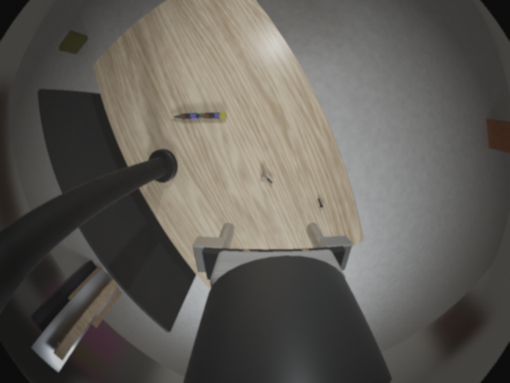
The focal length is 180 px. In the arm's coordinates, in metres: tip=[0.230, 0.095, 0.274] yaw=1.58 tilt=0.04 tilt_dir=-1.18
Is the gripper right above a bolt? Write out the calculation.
Bolt: pixel (263, 175)
Where the gripper would land: (268, 166)
Gap right in the picture ≈ -0.012 m
Gap up in the picture ≈ -0.019 m
Picture right, in the arm's axes = (cos(yaw), sin(yaw)) = (cos(1.58), sin(1.58)) = (-0.009, 1.000)
Picture up, in the arm's axes = (-sin(yaw), cos(yaw)) = (-1.000, -0.009)
Move = gap right · picture right + gap up · picture up = -0.012 · (-0.009, 1.000) + (-0.019) · (-1.000, -0.009) = (0.019, -0.012) m
Target = tip + move = (0.230, 0.095) + (0.019, -0.012) = (0.249, 0.083) m
Length of the move = √(0.019² + (-0.012)²) = 0.022 m
Lined up (within 0.02 m)? 0.022 ≥ 0.02, so no
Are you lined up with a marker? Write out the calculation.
Marker: pixel (202, 116)
Where the gripper would land: (268, 166)
Gap right in the picture ≈ -0.156 m
Gap up in the picture ≈ 0.124 m
Picture right, in the arm's axes = (cos(yaw), sin(yaw)) = (cos(1.58), sin(1.58)) = (-0.009, 1.000)
Picture up, in the arm's axes = (-sin(yaw), cos(yaw)) = (-1.000, -0.009)
Move = gap right · picture right + gap up · picture up = -0.156 · (-0.009, 1.000) + 0.124 · (-1.000, -0.009) = (-0.123, -0.157) m
Target = tip + move = (0.230, 0.095) + (-0.123, -0.157) = (0.107, -0.062) m
Length of the move = √((-0.123)² + (-0.157)²) = 0.199 m
Lined up (within 0.02 m)? 0.199 ≥ 0.02, so no
